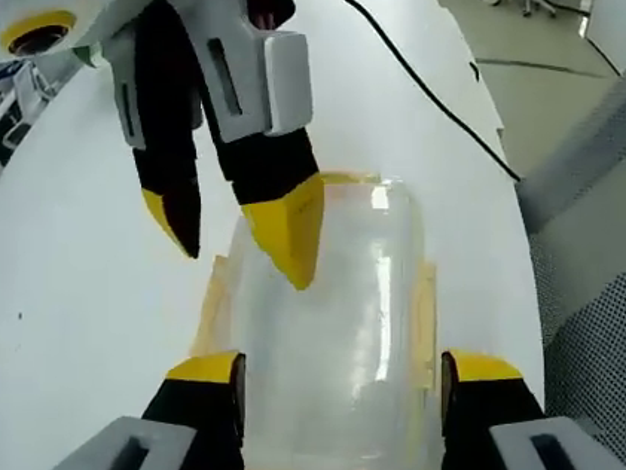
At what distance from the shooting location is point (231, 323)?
0.776 feet

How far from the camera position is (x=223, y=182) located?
1.021 feet

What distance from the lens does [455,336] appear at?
7.63 inches

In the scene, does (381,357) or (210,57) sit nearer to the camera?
(210,57)

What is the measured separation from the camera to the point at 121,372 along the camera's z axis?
232 millimetres

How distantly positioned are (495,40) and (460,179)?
2.214 meters

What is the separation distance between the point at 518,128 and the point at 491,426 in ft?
5.336

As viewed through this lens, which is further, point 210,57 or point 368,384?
point 368,384

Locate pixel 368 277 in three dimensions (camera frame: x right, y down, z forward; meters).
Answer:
(0.040, 0.032, 0.231)

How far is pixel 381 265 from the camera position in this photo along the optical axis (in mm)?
233

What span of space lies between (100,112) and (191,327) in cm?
54.0

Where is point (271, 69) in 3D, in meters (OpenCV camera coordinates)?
(-0.014, -0.048, 0.084)

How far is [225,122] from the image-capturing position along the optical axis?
0.097 m

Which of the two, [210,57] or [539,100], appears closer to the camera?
[210,57]

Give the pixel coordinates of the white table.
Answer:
(70, 278)

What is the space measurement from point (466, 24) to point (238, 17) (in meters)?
2.586

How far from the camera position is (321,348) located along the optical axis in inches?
8.36

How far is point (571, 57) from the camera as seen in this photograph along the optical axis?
1.436m
